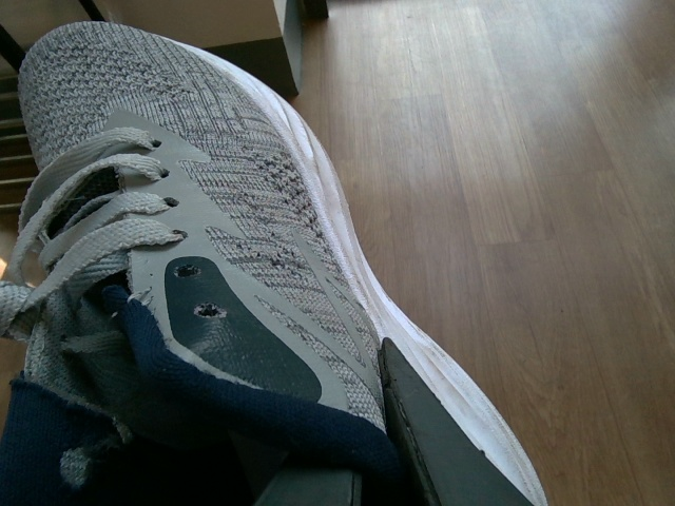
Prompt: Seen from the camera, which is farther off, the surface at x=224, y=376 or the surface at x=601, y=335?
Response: surface at x=601, y=335

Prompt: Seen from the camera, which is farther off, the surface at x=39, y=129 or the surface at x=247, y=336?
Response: surface at x=39, y=129

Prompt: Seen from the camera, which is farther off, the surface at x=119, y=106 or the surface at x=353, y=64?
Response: surface at x=353, y=64

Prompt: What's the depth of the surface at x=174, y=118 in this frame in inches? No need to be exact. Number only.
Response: 5

